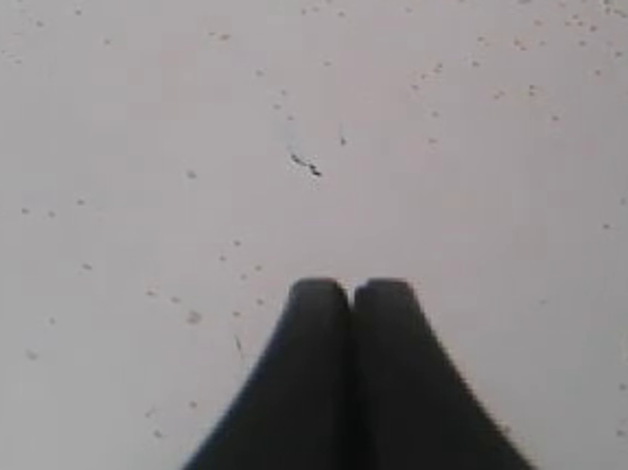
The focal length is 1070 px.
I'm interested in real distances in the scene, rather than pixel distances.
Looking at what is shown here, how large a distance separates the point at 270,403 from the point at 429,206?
1.001ft

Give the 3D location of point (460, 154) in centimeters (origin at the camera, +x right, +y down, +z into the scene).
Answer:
(5.5, -3.0, 39.9)

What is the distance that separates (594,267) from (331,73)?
0.399ft

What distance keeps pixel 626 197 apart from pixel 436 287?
77 millimetres

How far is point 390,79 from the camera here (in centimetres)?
41.2

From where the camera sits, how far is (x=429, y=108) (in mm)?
407

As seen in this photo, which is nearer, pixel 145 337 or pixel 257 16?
pixel 145 337

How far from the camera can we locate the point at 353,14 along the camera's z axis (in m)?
0.42

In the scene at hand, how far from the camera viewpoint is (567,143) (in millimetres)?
399

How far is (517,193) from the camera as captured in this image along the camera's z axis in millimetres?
393

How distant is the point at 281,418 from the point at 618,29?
36.0cm

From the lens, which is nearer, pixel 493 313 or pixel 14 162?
pixel 493 313

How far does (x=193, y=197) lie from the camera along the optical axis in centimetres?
39.8

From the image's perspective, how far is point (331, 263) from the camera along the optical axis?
0.39 metres

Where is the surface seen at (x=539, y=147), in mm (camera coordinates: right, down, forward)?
(84, -32, 399)

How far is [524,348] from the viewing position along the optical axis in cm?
37.3

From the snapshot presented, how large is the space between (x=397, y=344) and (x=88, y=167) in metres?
0.32

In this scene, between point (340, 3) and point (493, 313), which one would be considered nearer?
point (493, 313)

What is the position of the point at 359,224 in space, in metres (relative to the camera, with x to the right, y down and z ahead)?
(0.017, -0.004, 0.392)

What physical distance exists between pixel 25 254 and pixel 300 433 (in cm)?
32.3

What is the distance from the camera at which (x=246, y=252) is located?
0.39 m
